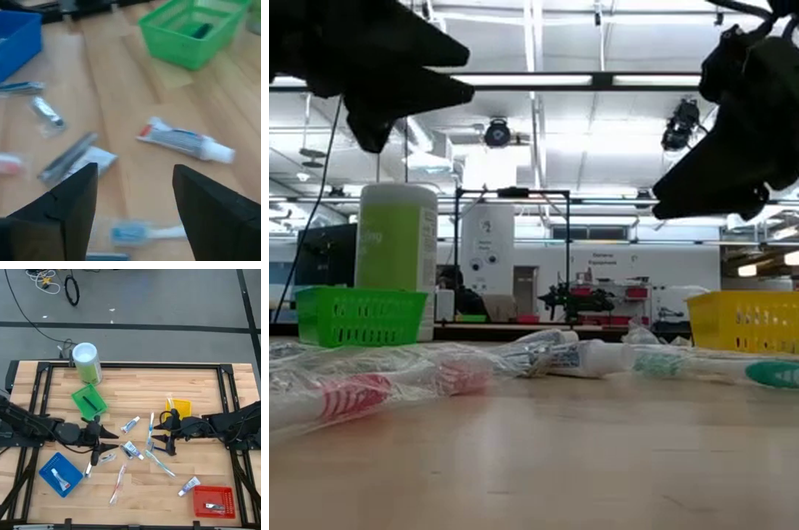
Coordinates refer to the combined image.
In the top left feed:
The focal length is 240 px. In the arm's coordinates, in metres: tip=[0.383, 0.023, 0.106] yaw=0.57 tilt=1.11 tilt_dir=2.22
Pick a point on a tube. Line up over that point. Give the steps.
Tube: at (182, 140)
Spot straight below the gripper: (151, 249)
Offset right in the picture ≈ 0.042 m
Offset up in the picture ≈ 0.098 m
Picture right, in the arm's axes = (cos(yaw), sin(yaw)) = (cos(0.57), sin(0.57)) = (0.842, 0.540)
Picture up, in the arm's axes = (-sin(yaw), cos(yaw)) = (-0.540, 0.842)
Move = offset right × picture right + offset up × picture up = 0.042 × (0.842, 0.540) + 0.098 × (-0.540, 0.842) = (-0.018, 0.105) m
New position = tip + move = (0.383, 0.023) + (-0.018, 0.105) = (0.365, 0.128) m
Length of the move = √((-0.018)² + 0.105²) = 0.107 m
Lined up to begin with (within 0.02 m)? 0.107 ≥ 0.02, so no
